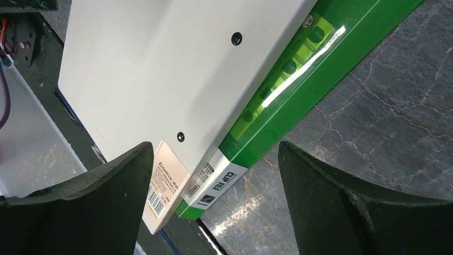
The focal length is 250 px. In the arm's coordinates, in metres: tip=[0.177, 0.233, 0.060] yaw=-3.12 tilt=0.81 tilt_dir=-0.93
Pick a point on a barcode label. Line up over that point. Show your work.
Barcode label: at (154, 200)
Where the gripper would land: (244, 128)
Offset right in the image ≈ -0.081 m
Offset up in the image ≈ -0.078 m
Image right, in the arm's axes = (cos(yaw), sin(yaw)) = (cos(-3.12), sin(-3.12)) = (-1.000, -0.022)
Image up, in the arm's axes = (-sin(yaw), cos(yaw)) = (0.022, -1.000)
Move = offset right × image right + offset up × image up = -0.081 × (-1.000, -0.022) + (-0.078) × (0.022, -1.000) = (0.079, 0.080) m
New position = tip + move = (0.177, 0.233) + (0.079, 0.080) = (0.256, 0.313) m
Distance to move = √(0.079² + 0.080²) = 0.112 m
Lined up before moving (within 0.02 m)? 0.112 ≥ 0.02, so no
